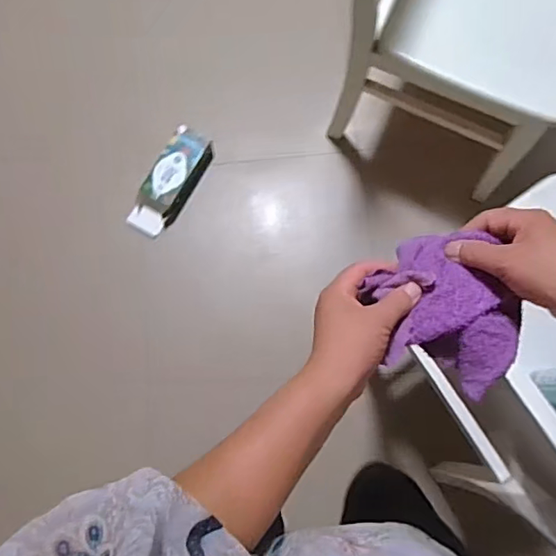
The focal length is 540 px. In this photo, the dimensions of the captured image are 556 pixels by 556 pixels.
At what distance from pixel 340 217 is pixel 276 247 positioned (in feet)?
0.61

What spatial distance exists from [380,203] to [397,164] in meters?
0.16

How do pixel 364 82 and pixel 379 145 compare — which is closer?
pixel 364 82

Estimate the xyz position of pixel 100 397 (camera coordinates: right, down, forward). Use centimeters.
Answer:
(-43.3, 29.2, 132.8)

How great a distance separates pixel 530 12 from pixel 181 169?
0.88 m

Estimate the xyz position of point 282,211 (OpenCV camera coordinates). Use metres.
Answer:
(0.012, -0.175, 1.437)

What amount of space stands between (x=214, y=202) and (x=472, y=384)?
1096 millimetres

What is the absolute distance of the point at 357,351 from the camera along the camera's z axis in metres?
0.42

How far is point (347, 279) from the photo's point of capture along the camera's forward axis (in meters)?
0.46

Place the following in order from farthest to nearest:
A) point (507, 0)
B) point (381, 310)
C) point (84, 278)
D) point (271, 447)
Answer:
point (84, 278), point (507, 0), point (381, 310), point (271, 447)

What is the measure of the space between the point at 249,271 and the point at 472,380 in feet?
3.44

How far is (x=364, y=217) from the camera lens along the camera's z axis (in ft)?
4.53

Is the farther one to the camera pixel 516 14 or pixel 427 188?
pixel 427 188

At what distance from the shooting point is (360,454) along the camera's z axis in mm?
1288

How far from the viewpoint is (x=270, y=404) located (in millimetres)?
400

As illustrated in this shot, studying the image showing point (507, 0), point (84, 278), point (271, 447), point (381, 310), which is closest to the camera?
point (271, 447)

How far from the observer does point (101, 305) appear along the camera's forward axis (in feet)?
4.50

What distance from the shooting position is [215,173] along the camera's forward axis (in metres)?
1.45

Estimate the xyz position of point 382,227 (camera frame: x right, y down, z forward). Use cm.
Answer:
(26.2, -12.6, 136.6)

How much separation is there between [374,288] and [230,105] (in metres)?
1.17

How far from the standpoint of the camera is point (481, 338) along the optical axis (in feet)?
1.43

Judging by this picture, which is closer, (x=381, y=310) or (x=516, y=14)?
(x=381, y=310)

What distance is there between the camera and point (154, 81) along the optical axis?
147.1cm
